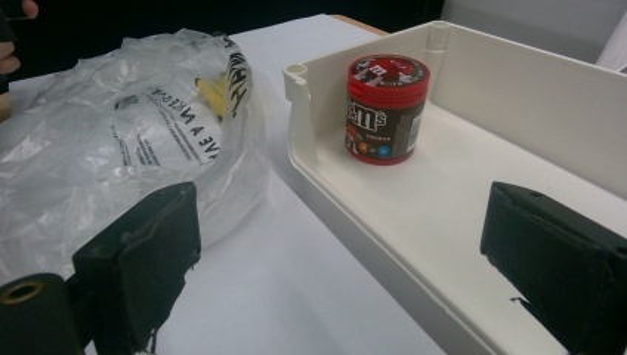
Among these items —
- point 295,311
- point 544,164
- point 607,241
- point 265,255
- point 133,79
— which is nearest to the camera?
point 607,241

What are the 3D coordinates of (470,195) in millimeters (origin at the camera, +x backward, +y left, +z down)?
(-254, -125, 15)

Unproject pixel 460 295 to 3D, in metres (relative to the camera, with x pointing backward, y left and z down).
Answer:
(-0.196, -0.090, 0.072)

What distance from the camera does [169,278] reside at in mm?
70

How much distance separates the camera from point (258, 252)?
0.720 feet

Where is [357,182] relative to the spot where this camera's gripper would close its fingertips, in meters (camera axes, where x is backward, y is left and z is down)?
(-0.153, -0.028, -0.002)

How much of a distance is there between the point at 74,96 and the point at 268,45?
0.275 m

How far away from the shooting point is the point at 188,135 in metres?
0.320

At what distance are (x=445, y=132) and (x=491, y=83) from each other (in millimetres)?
60

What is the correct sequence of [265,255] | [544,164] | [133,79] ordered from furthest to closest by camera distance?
[133,79] → [544,164] → [265,255]

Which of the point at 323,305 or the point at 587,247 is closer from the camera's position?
the point at 587,247

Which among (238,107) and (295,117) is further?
(238,107)

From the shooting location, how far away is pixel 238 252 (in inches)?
8.63

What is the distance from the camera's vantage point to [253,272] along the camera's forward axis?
0.681ft

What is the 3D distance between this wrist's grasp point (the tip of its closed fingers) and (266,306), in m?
0.112

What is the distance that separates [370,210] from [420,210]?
0.125 feet

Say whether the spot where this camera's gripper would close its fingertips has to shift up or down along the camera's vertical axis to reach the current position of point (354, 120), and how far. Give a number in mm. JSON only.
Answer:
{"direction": "up", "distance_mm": 53}

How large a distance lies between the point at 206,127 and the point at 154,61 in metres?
0.134

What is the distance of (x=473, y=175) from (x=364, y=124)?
0.104 m

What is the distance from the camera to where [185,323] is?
18.4 cm

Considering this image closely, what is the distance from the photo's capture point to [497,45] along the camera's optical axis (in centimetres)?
28.8

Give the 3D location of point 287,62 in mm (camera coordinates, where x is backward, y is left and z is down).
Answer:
(-444, 35, -158)

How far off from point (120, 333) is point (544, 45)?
1640 millimetres

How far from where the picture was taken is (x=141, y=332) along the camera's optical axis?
0.197 ft

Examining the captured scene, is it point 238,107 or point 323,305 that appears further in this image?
point 238,107

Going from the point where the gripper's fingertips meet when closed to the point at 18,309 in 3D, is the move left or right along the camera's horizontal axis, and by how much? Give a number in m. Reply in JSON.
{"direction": "left", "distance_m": 0.051}

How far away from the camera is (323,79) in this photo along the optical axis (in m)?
0.273
